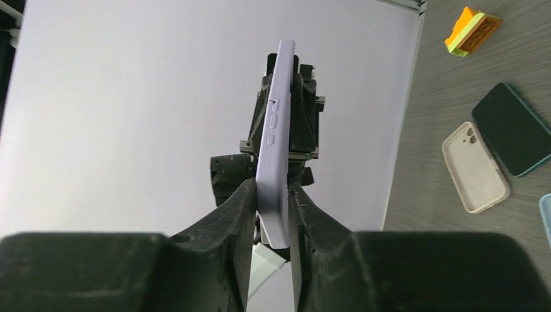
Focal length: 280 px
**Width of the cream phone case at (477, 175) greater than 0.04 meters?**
yes

